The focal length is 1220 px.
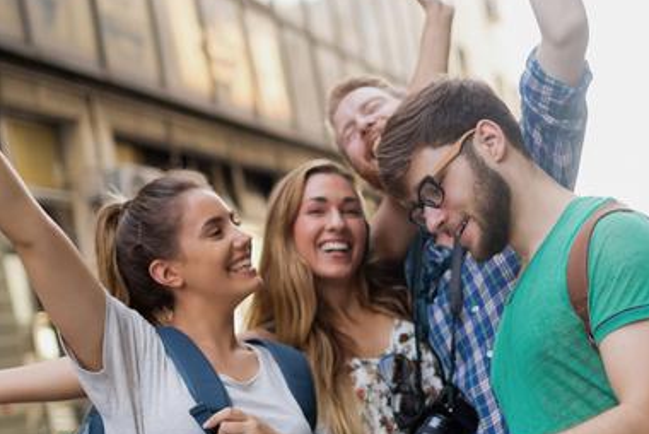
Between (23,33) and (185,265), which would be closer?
(185,265)

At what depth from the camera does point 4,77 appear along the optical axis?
1284cm

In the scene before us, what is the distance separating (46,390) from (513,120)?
1.22 metres

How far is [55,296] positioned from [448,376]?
106 cm

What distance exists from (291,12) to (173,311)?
17.2 metres

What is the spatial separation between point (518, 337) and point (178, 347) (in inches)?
33.2

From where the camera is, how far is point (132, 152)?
50.0 feet

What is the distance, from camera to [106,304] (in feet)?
7.93

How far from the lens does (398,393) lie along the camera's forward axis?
3.02 meters

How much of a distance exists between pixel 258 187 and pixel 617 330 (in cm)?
1683

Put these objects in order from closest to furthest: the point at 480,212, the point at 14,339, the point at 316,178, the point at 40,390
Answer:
the point at 480,212, the point at 40,390, the point at 316,178, the point at 14,339

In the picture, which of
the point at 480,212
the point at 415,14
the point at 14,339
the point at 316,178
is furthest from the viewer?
the point at 415,14

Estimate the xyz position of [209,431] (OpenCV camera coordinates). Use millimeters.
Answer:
(-230, 428, 2442)

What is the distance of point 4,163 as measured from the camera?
226 centimetres

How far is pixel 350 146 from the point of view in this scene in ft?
11.4

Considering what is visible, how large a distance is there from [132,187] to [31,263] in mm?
12070

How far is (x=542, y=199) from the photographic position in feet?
6.86

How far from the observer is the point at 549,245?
78.5 inches

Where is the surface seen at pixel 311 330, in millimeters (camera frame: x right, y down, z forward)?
(-32, 290, 3124)

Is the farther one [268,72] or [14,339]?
[268,72]

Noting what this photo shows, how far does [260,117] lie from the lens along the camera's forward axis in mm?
18162

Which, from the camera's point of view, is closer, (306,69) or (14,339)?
(14,339)

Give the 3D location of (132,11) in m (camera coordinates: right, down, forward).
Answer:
(-2.30, -2.46, 15.23)
